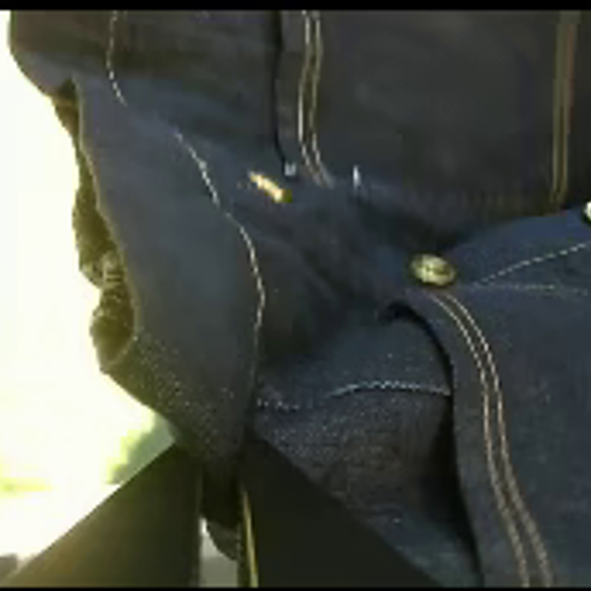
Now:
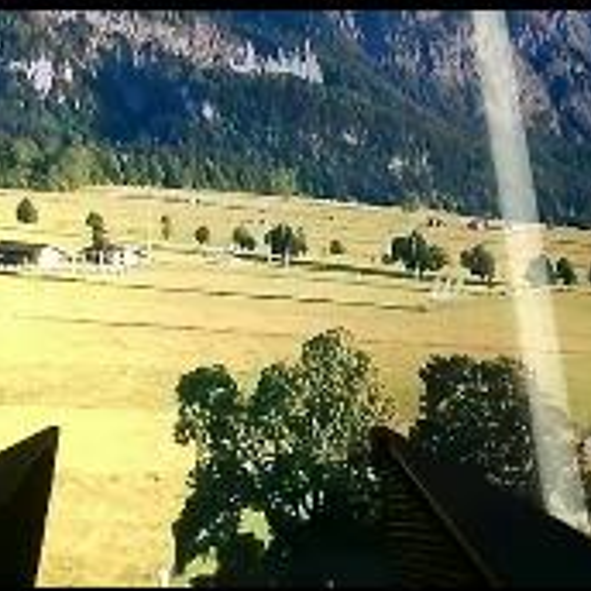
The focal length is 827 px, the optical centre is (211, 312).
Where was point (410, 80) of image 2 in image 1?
out of view
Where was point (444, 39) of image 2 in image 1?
out of view
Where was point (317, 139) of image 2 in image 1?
out of view
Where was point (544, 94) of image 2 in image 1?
out of view
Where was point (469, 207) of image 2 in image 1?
out of view
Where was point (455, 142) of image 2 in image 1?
out of view
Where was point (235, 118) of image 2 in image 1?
out of view
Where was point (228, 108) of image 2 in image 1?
out of view
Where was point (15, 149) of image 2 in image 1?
out of view
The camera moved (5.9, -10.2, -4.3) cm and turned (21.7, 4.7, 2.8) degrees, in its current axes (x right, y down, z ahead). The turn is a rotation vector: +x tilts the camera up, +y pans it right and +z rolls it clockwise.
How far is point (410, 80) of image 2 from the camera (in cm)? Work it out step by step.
Same point in image 1: out of view, so can't triangulate
Depth by eye ≈ 55.7 cm
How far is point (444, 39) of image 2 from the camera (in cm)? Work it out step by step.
Same point in image 1: out of view, so can't triangulate
Depth by eye ≈ 57.7 cm
